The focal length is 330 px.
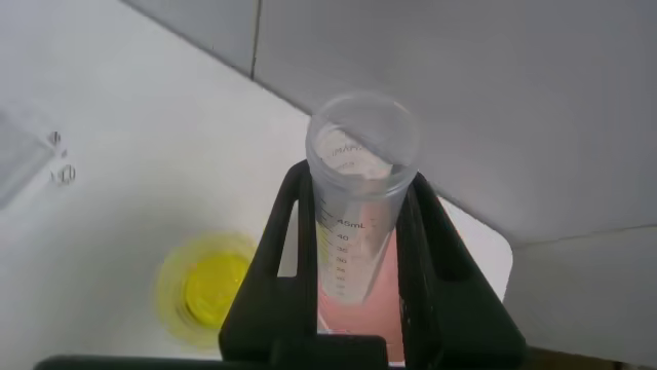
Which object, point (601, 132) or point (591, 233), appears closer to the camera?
point (601, 132)

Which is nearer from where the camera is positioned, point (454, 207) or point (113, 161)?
point (113, 161)

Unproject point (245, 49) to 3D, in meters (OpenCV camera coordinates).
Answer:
(-0.084, -0.146, 0.349)

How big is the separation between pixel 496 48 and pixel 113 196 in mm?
346

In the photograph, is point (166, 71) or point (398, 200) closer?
point (398, 200)

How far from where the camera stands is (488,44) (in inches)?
8.91

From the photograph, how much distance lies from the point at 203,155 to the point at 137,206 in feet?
0.26

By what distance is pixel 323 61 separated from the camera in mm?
310

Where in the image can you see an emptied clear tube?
[358,195]

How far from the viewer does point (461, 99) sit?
0.903 ft

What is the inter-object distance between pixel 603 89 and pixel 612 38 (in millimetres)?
39

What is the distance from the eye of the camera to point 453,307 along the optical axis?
72 millimetres

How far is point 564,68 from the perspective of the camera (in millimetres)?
217

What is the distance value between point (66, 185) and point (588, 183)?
47.2 cm

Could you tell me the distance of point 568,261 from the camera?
0.40 meters

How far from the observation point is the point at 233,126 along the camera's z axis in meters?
0.37

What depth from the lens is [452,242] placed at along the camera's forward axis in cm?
8.7

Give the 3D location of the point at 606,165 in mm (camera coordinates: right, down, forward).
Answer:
(226, -18, 266)
